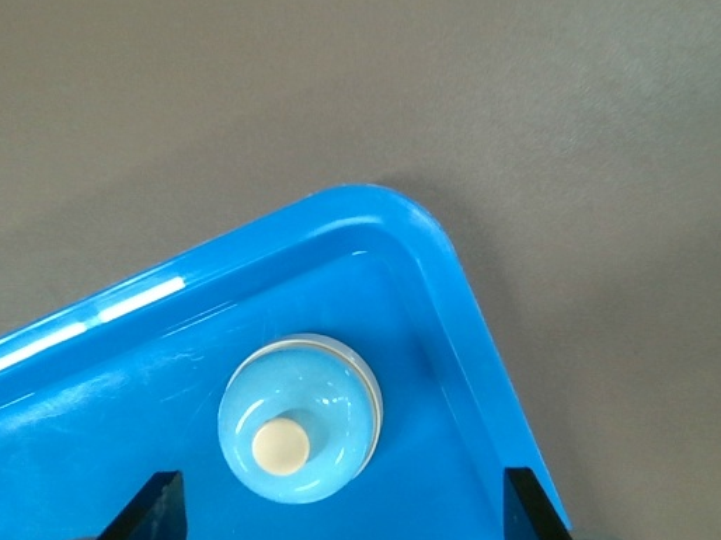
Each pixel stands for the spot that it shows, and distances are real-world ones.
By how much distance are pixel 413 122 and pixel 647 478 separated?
0.571ft

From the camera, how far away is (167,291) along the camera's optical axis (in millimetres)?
196

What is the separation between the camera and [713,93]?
205 millimetres

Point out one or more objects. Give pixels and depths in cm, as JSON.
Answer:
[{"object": "bell", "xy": [299, 417], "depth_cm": 18.7}]

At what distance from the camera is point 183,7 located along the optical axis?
8.82 inches

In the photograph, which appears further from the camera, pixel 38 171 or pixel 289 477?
pixel 38 171

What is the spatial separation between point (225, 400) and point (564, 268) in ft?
0.46

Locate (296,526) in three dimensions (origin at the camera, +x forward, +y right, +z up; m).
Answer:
(0.229, -0.027, -0.109)

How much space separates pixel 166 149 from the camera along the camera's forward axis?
0.23m

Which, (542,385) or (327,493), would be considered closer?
(327,493)

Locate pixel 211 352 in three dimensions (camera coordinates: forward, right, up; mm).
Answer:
(229, -62, -35)

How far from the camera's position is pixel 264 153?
0.22 meters

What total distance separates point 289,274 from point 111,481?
0.12 meters

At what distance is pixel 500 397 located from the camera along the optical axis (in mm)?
188

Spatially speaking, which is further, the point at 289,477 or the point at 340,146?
the point at 340,146

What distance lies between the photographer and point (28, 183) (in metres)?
0.23

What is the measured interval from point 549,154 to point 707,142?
0.201 ft

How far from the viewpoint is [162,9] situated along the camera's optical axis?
8.86 inches
